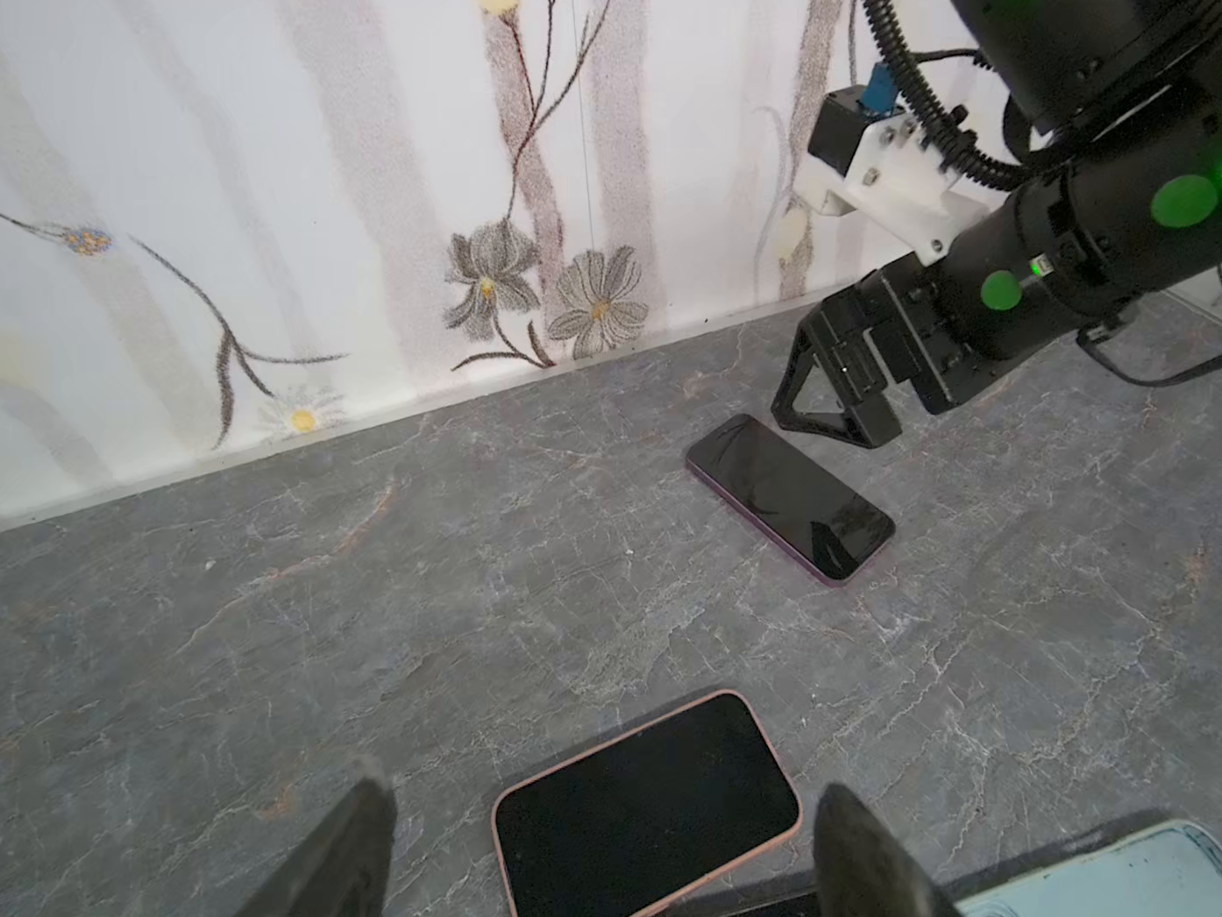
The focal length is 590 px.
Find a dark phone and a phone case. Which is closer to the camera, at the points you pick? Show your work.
Dark phone: pixel (777, 486), depth ≈ 43.0 cm
Phone case: pixel (579, 757), depth ≈ 31.7 cm
Comparison: 31.7 < 43.0
Closer to the camera: phone case
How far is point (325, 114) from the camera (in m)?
0.397
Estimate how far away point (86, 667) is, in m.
0.377
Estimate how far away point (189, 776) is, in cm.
33.0
